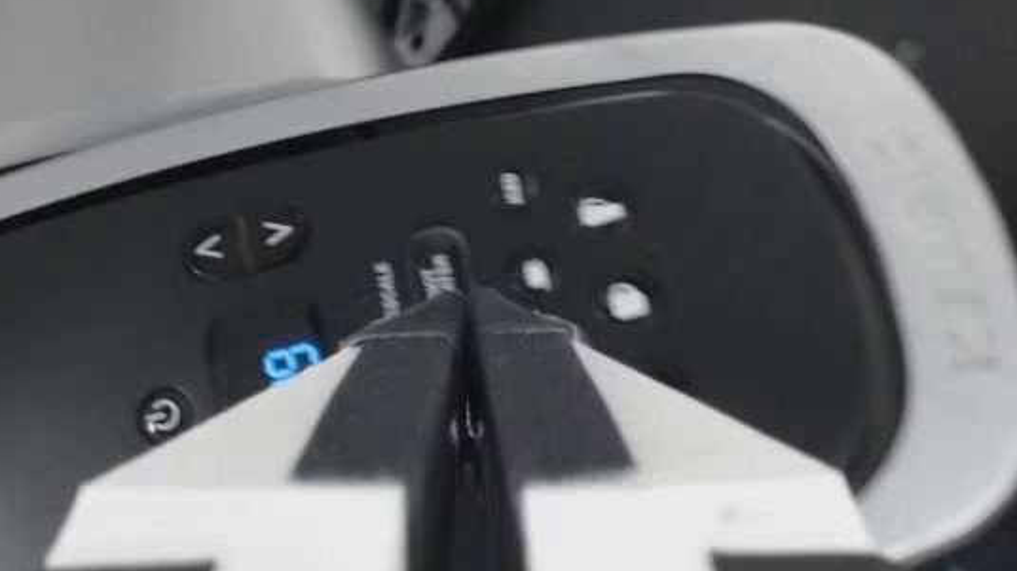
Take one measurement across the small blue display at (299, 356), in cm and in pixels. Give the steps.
True size ≈ 1.0 cm
Opposite edges: (262, 369), (322, 349)
Size in pixels = √((322 − 262)² + (369 − 349)²) = 63 px
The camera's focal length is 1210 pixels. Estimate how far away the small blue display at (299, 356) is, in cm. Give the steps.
Depth = focal length × true size / size in pixels = 1210 × 1.0 / 63 = 19.2 cm
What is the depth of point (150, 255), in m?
0.204
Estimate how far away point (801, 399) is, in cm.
18.9
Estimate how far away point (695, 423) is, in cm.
8.0
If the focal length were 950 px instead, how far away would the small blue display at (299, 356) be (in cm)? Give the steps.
Depth = focal length × true size / size in pixels = 950 × 1.0 / 63 = 15.1 cm
